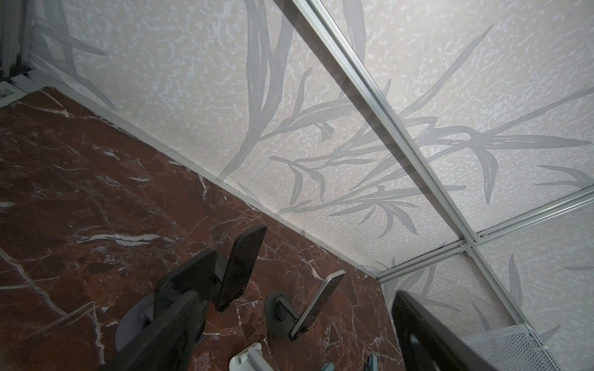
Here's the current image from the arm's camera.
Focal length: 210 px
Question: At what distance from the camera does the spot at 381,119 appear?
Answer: 0.419 m

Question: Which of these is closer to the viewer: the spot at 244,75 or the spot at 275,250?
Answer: The spot at 244,75

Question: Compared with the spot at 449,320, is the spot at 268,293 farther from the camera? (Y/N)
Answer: N

